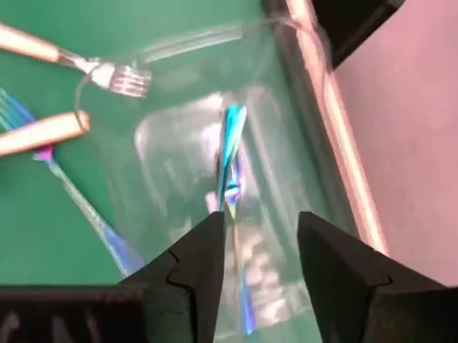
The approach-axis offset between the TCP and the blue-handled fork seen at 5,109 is 203 mm.
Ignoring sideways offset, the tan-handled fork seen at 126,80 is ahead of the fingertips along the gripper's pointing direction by 222 mm.
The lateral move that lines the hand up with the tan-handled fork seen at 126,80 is 111 mm left.
